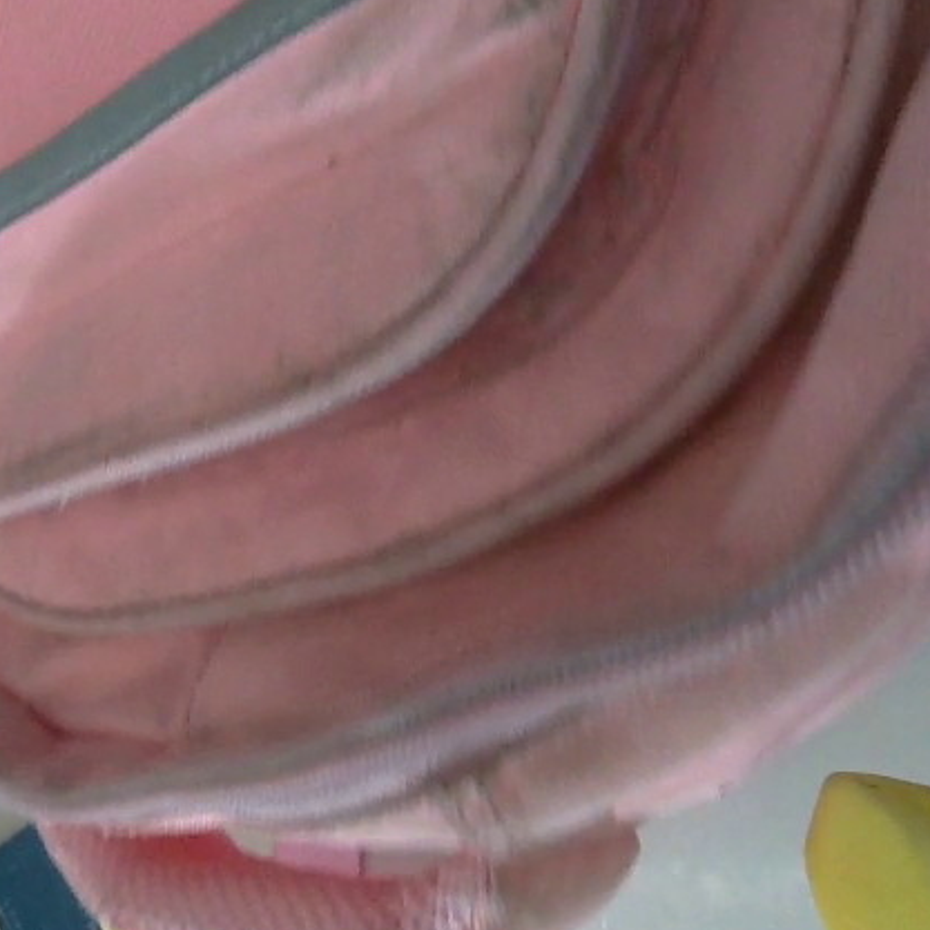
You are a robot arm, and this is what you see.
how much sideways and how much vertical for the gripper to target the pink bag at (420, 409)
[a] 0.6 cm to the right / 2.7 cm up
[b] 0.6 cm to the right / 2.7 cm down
[a] 0.6 cm to the right / 2.7 cm up
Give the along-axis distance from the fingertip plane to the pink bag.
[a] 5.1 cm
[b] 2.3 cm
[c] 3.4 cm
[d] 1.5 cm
[a] 5.1 cm
